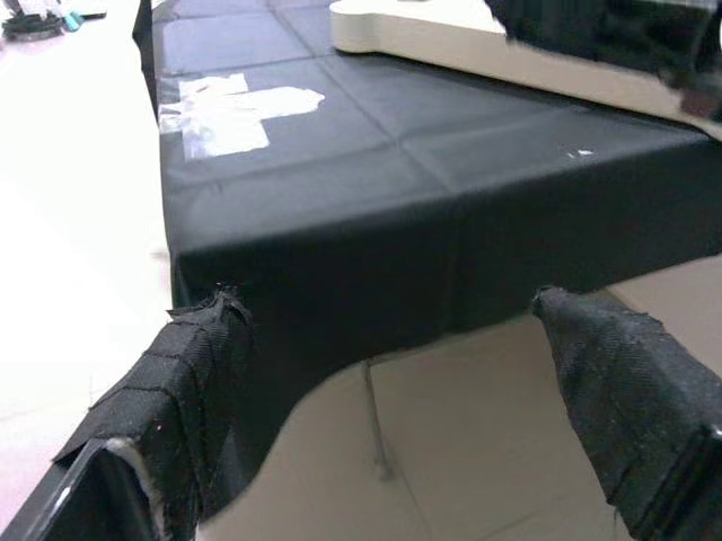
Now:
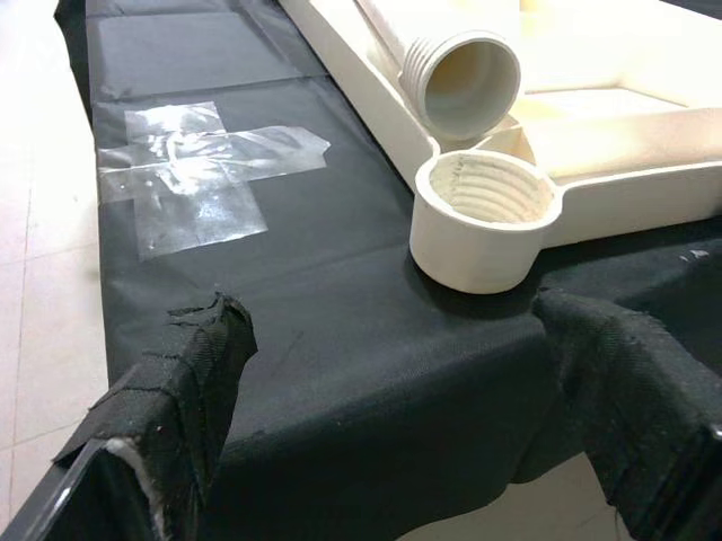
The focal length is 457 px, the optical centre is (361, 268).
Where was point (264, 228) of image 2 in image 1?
[268, 144]
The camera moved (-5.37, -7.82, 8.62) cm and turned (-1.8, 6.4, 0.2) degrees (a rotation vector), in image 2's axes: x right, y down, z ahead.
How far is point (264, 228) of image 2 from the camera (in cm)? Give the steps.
Same point in image 1: (268, 144)
Lens distortion: small
With the camera's turn undone = (268, 144) rotated by (1.8, -6.4, -0.2) degrees = (212, 125)
Disparity in y = 125 - 228 = -103 px
Pixels from centre = 125 - 268 = -143 px
Depth = (focal length * move down - pixels from centre * move ahead) / disparity = (457 * (-7.82) - (-143) * 8.62) / (-103) = (-3573.74 - (-1232.66)) / (-103) = -2341.08 / (-103) = 22.7 cm
